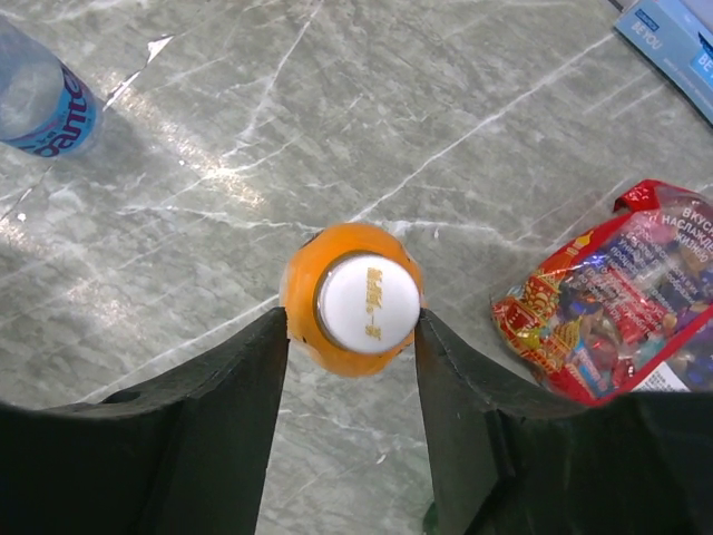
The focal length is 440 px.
1. Please report the left/right offset of the white cap at (370, 295) from the gripper. Give it in centimeters. Return JSON. Positive means right.
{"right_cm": 0.7}
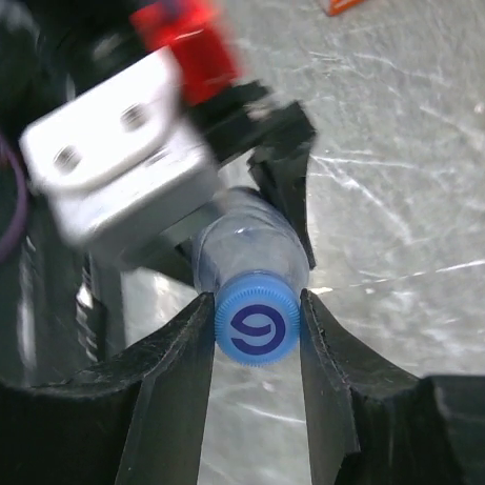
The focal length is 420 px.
2. Please report the left/right offset of the bottle at (249, 260) from the gripper. Give it in centimeters. Return JSON. Positive means right.
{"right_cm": -0.3}
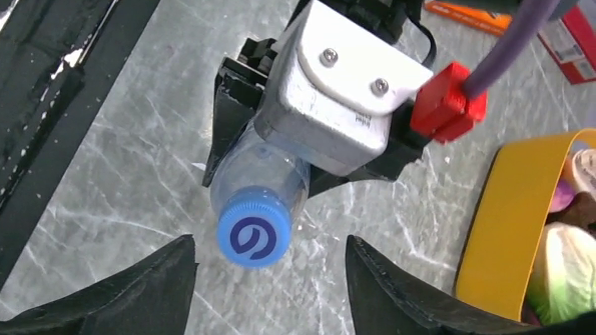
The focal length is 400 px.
3. Please report the left/right offset of the bottle at (260, 181) from the gripper. Give it in centimeters. Return JSON. Use signs: + is right.
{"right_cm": -0.6}
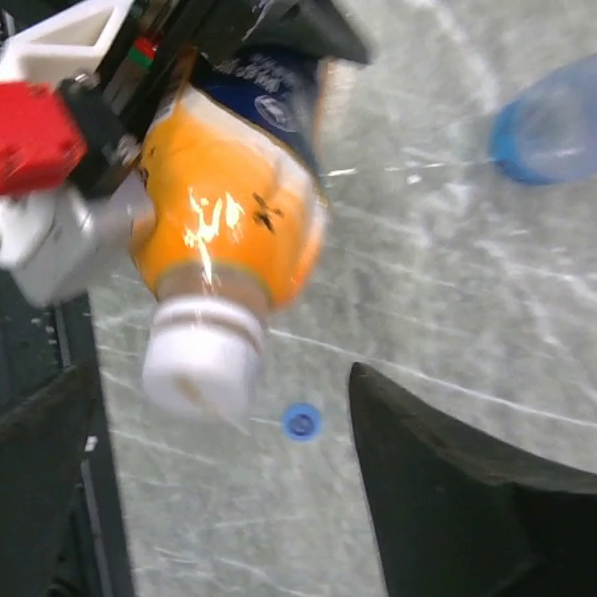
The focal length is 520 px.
4. Please report the left/right offset of the white cap at (202, 366) from the gripper. Give it in centimeters. Return JSON. Use signs: + is right.
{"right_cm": -0.3}
